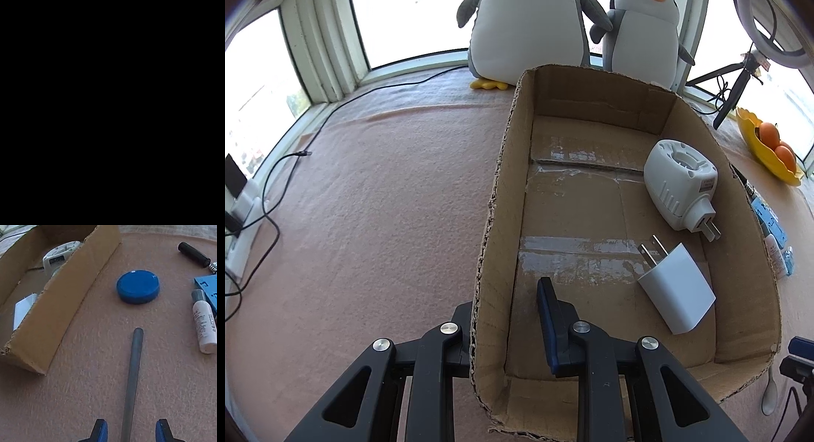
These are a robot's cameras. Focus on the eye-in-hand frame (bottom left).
Measure the straight-line distance from the white bottle at x=205, y=322 to the round blue lid at x=138, y=286. In centimeters, please.
8.7 centimetres
From where this photo was taken, how far away is the point at x=135, y=258, in centimeters?
26.7 centimetres
How much distance lies between the black cylinder at x=194, y=255 and the point at x=75, y=303, point to point, in centimeters?
17.2 centimetres
How far away does the point at x=180, y=420 sit from the point where this was shot, in centimeters?
13.7 centimetres
Estimate the distance between the camera and the black cylinder at x=194, y=255. In centimeters, please.
23.0 centimetres
does the white bottle at x=205, y=322 exceed 30 centimetres in distance from the camera
no
Which has more distance from the camera: the round blue lid at x=138, y=286 or the metal spoon at x=130, y=408?
the round blue lid
From the camera's viewpoint, is the point at x=213, y=342 closer in than the point at x=75, y=303?
yes
